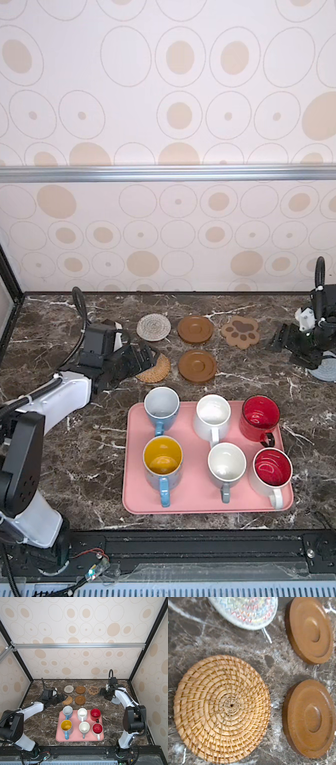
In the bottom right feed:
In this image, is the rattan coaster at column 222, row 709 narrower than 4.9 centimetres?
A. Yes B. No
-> B.
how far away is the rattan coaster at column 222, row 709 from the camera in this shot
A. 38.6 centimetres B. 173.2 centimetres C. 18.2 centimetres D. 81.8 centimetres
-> C.
